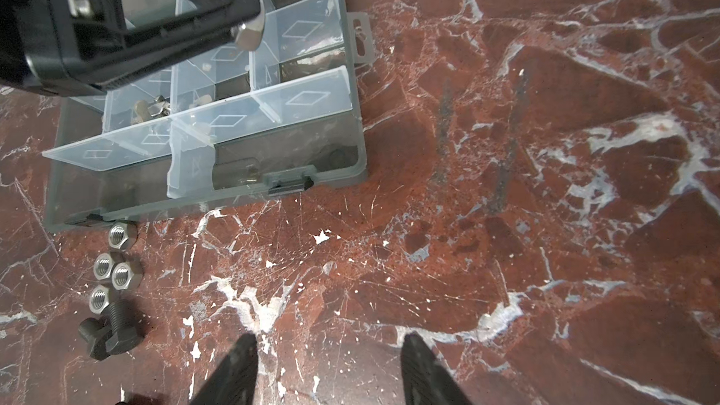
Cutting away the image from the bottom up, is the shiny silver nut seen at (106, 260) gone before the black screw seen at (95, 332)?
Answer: no
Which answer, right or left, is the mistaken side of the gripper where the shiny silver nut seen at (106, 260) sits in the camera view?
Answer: right
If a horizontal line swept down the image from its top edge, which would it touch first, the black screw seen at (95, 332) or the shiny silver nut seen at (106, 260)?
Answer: the shiny silver nut
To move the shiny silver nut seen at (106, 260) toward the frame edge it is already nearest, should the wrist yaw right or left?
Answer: right
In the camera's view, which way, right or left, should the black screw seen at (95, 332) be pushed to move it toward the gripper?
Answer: right
